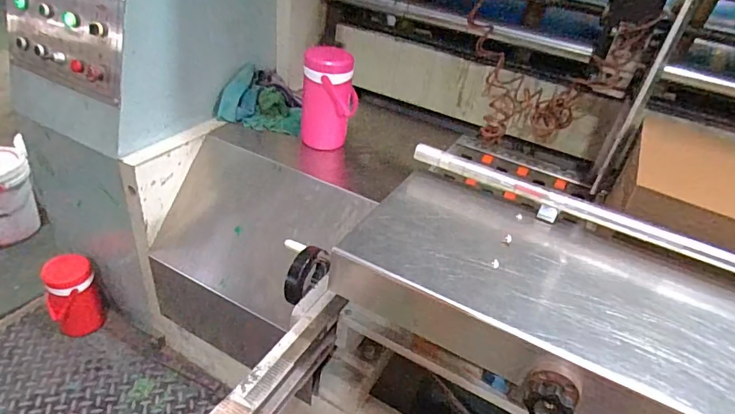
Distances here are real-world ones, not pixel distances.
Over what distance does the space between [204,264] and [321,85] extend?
528 mm

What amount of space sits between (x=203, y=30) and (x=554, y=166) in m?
0.992

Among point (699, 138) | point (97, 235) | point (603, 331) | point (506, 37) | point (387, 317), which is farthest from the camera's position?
point (97, 235)

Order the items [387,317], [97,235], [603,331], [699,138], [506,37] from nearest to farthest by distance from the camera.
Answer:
1. [603,331]
2. [387,317]
3. [699,138]
4. [506,37]
5. [97,235]

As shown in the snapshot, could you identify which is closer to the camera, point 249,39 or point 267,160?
point 267,160

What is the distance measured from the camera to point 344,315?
84.5cm

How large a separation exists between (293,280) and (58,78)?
709 mm

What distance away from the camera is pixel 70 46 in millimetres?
1023

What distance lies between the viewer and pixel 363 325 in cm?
83.8

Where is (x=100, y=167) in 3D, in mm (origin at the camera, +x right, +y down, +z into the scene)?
(-655, -97, 1149)

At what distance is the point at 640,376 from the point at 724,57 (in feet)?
4.091

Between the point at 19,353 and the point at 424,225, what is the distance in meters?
1.341

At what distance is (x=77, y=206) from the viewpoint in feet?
4.298

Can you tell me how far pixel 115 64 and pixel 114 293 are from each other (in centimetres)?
73.5

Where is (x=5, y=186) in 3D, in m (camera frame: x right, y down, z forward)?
(-1.527, -0.084, 1.976)

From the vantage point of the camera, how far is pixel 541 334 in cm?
61.5

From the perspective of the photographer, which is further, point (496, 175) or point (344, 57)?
point (344, 57)

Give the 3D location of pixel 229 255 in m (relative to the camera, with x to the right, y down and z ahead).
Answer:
(-0.339, 0.119, 1.149)

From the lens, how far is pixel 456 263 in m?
0.708

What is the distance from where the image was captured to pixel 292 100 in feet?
4.468

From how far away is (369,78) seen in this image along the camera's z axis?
150.9 cm

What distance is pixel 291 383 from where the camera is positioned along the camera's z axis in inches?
30.92
